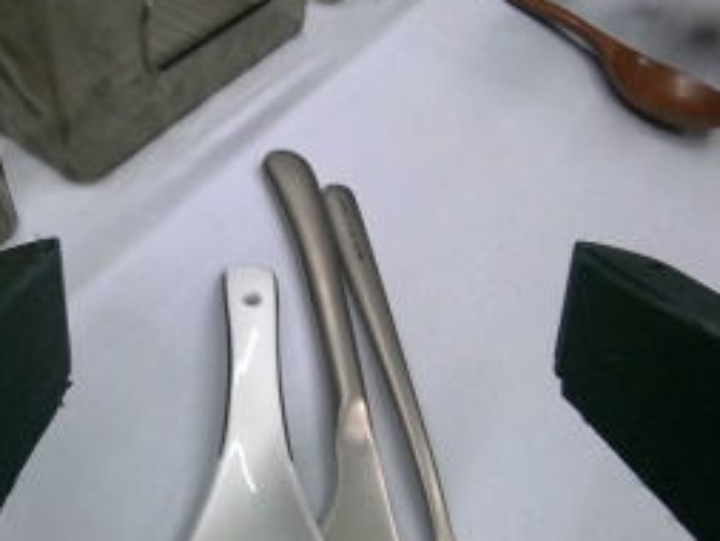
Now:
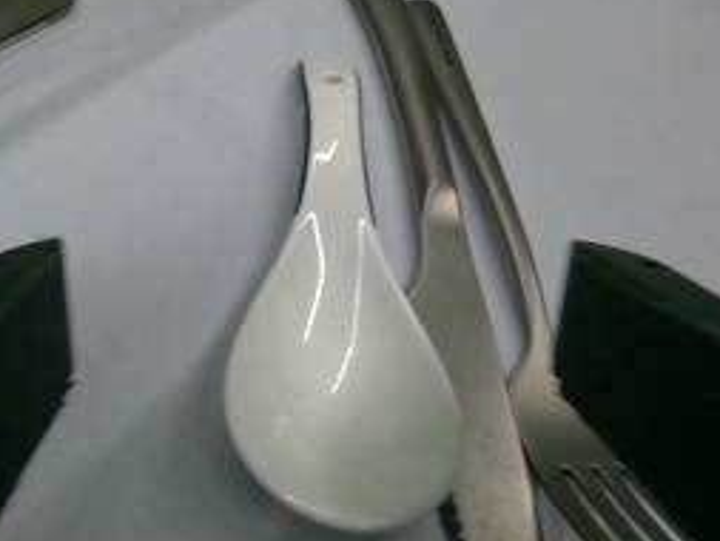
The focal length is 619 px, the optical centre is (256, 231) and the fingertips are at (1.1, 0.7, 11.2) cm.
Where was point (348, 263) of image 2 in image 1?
[268, 500]
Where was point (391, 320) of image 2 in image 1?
out of view
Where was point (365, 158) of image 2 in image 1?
[281, 383]
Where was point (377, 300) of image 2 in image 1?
[295, 539]
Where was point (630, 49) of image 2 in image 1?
[523, 212]
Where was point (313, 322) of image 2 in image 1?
out of view
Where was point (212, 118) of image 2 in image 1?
[145, 340]
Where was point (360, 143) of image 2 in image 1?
[276, 367]
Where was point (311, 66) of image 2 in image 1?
[233, 286]
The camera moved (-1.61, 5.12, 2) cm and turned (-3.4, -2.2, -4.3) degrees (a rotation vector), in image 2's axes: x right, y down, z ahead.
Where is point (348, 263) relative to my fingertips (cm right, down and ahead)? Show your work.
Match in image 1: (268, 500)
Lens distortion: small
Corrected for the turn = (268, 500) rotated by (3.4, 2.2, 4.3) degrees = (273, 459)
Parallax in y = 459 - 263 = 196 px
Pixels from centre = 459 - 231 = 228 px
Depth = (focal length * move down - pixels from centre * move ahead) / parallax = (619 * 5.12 - 228 * 2) / 196 = (3169.28 - 456) / 196 = 2713.28 / 196 = 13.8 cm
Right of the camera = (x - centre x) * depth / focal length = (348 - 256) * 13.8 / 619 = 2.1 cm
Down from the camera = (y - centre y) * depth / focal length = (263 - 231) * 13.8 / 619 = 0.7 cm
Offset = (right, down, depth) - fingertips = (2.1, 0.7, 13.8) - (1.1, 0.7, 11.2) = (1.0, 0.0, 2.6) cm
Between the fingers? no
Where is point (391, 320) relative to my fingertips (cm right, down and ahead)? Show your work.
Match in image 1: out of view, so can't triangulate
Depth by eye ≈ 12.6 cm
Right of the camera = (x - centre x) * depth / focal length = (391 - 256) * 12.6 / 619 = 2.7 cm
Down from the camera = (y - centre y) * depth / focal length = (320 - 231) * 12.6 / 619 = 1.8 cm
Offset = (right, down, depth) - fingertips = (2.7, 1.8, 12.6) - (1.1, 0.7, 11.2) = (1.6, 1.1, 1.4) cm
Between the fingers? maybe
